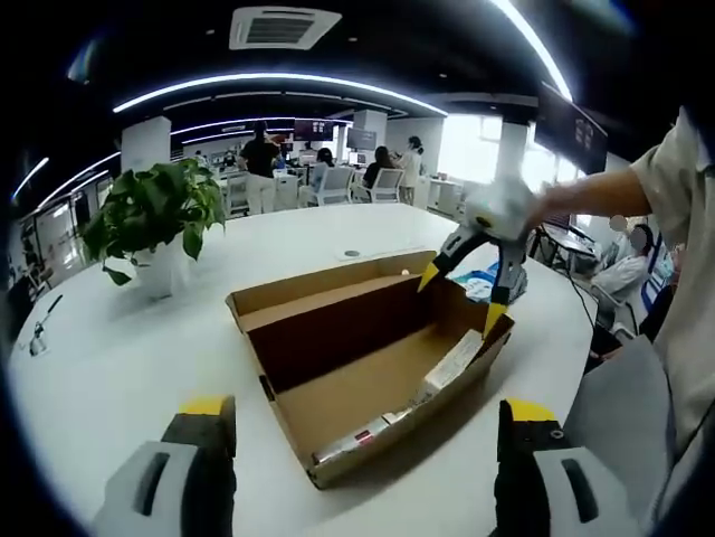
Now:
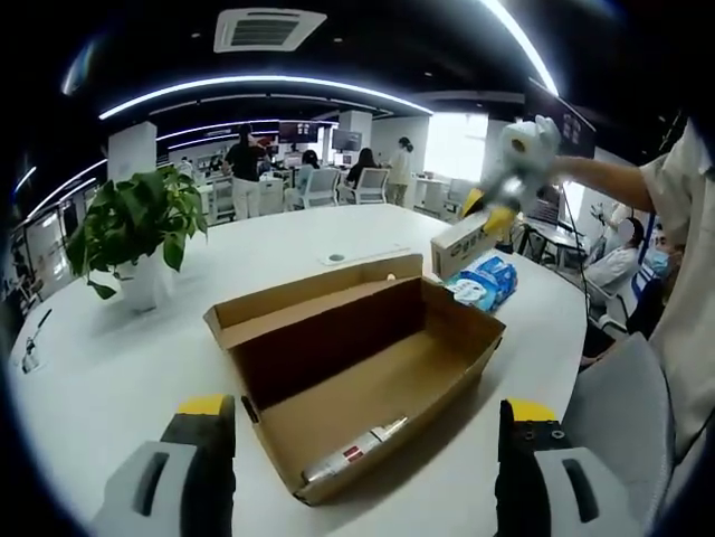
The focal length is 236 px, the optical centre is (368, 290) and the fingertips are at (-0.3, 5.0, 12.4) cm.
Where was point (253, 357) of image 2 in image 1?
[271, 342]
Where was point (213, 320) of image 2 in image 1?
[232, 307]
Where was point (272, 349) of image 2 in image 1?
[290, 335]
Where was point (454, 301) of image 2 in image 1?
[465, 298]
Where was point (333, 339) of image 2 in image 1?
[349, 327]
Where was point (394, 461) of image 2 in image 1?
[403, 447]
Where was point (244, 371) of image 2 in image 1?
[261, 355]
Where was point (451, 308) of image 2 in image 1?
[463, 304]
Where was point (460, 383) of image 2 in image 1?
[469, 374]
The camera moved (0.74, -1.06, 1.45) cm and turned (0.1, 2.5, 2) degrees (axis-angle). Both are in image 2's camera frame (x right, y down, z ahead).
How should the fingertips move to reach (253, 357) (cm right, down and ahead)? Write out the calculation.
Same point in image 1: (271, 342)
Lens distortion: too large to triangulate
Depth by eye ≈ 21.7 cm
Right of the camera ≈ -11.9 cm
Down from the camera ≈ 6.9 cm
Offset = (right, down, depth) - fingertips = (-11.9, 6.9, 21.7) - (-0.3, 5.0, 12.4) = (-11.6, 1.9, 9.3) cm
If I closed now, would that point be between the fingertips? no
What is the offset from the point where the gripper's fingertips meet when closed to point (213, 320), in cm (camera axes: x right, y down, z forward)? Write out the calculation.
Same point in image 1: (232, 307)
Lens distortion: too large to triangulate
Depth by eye ≈ 25.4 cm
Right of the camera ≈ -19.8 cm
Down from the camera ≈ 3.9 cm
Offset = (right, down, depth) - fingertips = (-19.8, 3.9, 25.4) - (-0.3, 5.0, 12.4) = (-19.5, -1.1, 13.0) cm
If I closed now, would that point be between the fingertips? no
